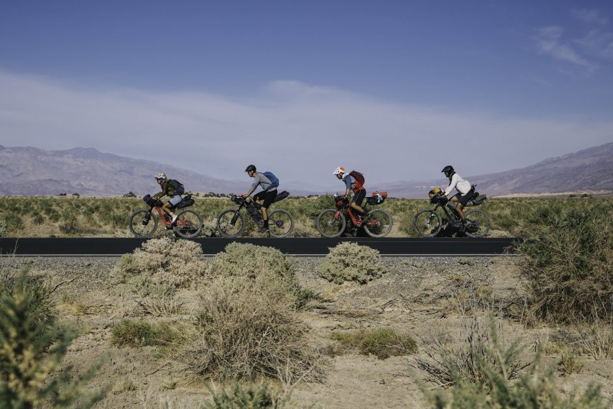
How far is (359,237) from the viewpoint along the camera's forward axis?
18423 mm

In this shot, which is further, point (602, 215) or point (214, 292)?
point (602, 215)

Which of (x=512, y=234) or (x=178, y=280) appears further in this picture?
(x=512, y=234)

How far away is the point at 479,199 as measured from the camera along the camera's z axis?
18773mm

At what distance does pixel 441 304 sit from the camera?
9.46 m

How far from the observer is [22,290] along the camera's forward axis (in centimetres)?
332

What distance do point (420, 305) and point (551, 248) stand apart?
8.12 ft

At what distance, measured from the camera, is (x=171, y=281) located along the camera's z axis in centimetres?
966

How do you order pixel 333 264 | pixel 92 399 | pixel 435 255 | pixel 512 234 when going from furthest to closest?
pixel 512 234 > pixel 435 255 > pixel 333 264 > pixel 92 399

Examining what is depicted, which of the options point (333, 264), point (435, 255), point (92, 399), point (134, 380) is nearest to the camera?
point (92, 399)

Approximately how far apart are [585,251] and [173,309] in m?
6.71

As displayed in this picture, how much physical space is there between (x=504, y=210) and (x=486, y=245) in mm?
24628

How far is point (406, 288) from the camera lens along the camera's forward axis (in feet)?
34.1

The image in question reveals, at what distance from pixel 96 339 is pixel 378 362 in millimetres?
4000

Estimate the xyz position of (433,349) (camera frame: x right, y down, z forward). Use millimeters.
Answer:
(1616, 1856, 6629)

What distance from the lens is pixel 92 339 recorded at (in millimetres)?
7148

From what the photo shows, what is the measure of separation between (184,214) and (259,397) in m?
14.5

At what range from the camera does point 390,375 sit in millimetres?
6177

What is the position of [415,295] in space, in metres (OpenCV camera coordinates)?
(2.09, 1.76, 9.94)

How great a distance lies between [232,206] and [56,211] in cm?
1236

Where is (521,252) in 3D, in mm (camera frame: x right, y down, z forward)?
(3500, 779, 8490)

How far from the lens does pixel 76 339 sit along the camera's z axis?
7.03m
